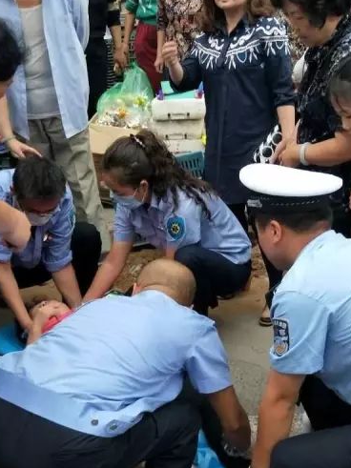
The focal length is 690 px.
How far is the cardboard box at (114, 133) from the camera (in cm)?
477.0
